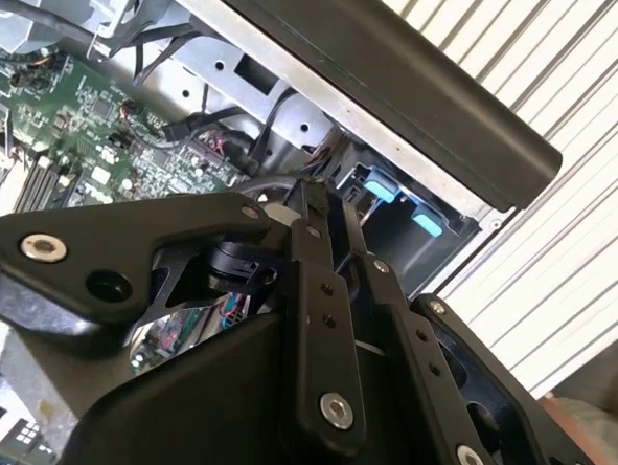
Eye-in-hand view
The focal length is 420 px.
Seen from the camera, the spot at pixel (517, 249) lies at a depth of 38.6 cm.
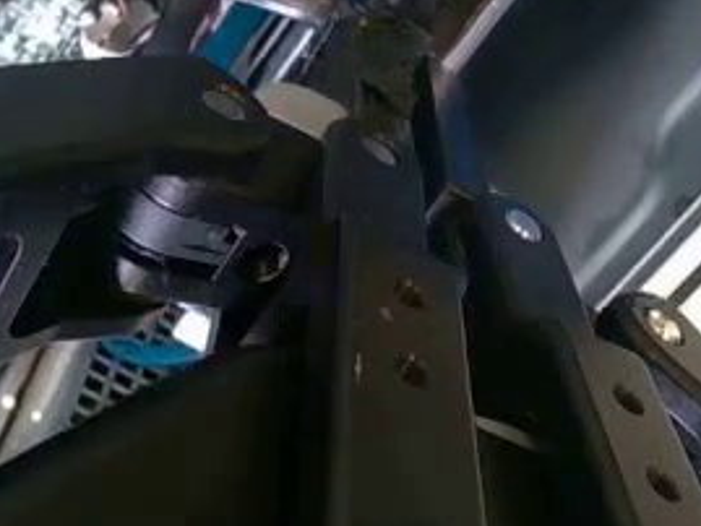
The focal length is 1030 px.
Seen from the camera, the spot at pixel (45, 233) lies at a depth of 9.5 cm.
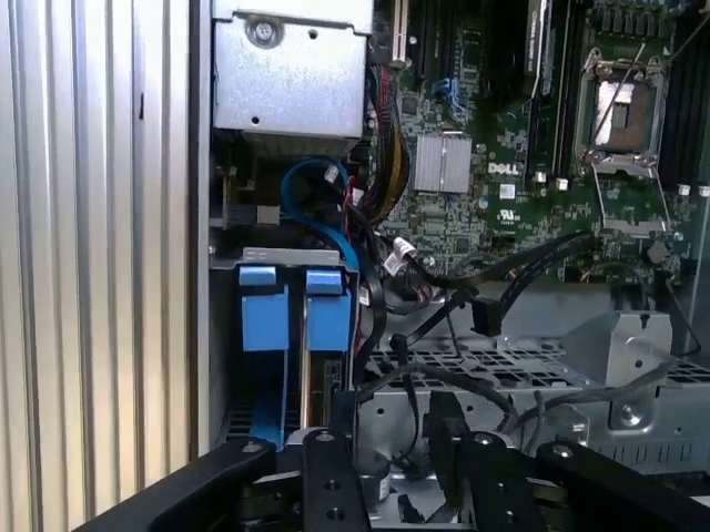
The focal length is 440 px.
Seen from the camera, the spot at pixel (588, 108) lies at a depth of 35.6 cm.
